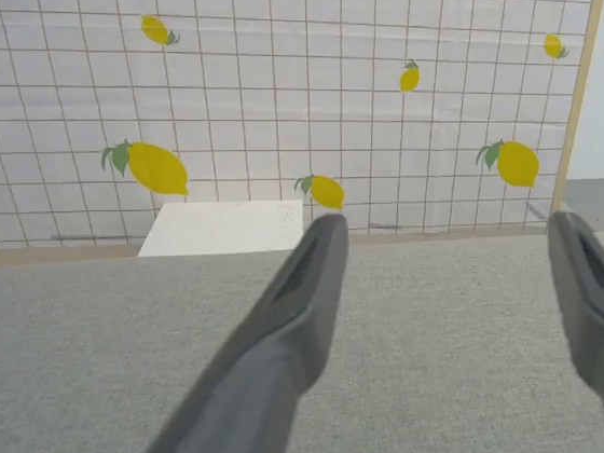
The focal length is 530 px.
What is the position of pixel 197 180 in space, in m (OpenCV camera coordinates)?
(-0.161, -0.076, 0.897)

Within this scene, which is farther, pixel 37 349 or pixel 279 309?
pixel 37 349

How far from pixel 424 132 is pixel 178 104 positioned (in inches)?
14.97

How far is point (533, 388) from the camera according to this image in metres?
0.254

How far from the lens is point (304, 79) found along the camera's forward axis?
807 mm

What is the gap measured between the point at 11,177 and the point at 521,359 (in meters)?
0.843

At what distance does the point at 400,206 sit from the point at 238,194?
0.897 ft

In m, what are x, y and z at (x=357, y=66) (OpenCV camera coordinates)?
(0.083, -0.246, 0.794)

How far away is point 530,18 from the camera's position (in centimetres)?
74.6

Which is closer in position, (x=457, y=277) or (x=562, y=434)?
(x=562, y=434)

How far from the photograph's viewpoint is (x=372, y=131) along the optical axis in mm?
848

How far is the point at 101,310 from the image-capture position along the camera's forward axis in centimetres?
34.9

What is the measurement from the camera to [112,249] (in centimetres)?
96.4

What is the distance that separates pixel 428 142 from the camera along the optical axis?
857mm

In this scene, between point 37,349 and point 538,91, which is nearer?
point 37,349

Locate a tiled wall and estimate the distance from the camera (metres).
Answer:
(166, 39), 0.779 metres

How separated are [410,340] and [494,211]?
0.702m

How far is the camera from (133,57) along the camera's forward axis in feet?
2.608
